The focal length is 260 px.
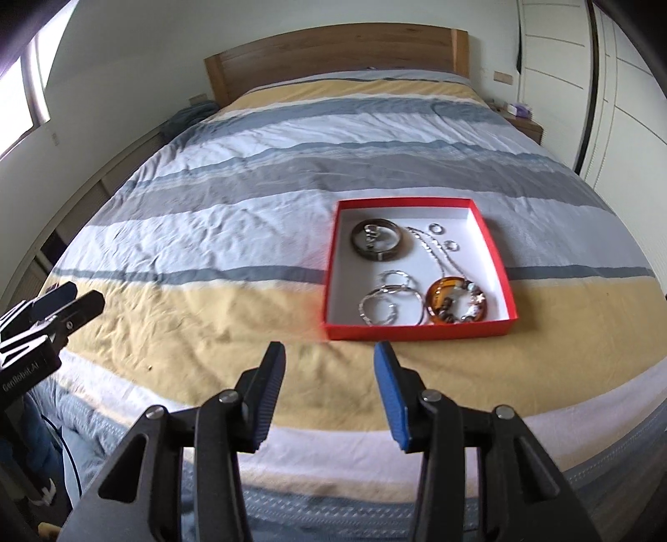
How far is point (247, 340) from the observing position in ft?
0.880

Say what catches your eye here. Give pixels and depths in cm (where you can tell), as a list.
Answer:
- dark bangle [377,252]
- wooden headboard [334,54]
- silver chain [434,250]
- amber bangle [438,300]
- shallow red box [417,332]: 23.3 cm

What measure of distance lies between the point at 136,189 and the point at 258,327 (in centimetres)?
83.4

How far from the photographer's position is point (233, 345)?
0.875ft

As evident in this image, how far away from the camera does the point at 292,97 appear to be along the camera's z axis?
111.6 cm

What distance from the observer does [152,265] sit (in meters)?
0.392

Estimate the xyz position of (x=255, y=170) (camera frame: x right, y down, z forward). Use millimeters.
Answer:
(-178, -264, 557)

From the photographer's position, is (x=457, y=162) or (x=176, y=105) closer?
(x=457, y=162)

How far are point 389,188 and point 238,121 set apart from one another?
1.015m

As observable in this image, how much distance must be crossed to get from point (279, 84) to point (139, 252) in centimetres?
133.7

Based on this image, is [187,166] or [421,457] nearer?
[421,457]

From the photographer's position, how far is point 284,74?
4.311 ft

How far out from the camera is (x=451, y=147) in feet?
1.738

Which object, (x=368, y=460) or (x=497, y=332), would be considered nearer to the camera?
(x=368, y=460)

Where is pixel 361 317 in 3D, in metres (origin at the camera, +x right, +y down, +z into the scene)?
(0.035, 0.040, 0.280)

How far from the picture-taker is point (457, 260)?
30.8 cm

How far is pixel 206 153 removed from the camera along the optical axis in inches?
30.15

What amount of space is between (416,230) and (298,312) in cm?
20.4
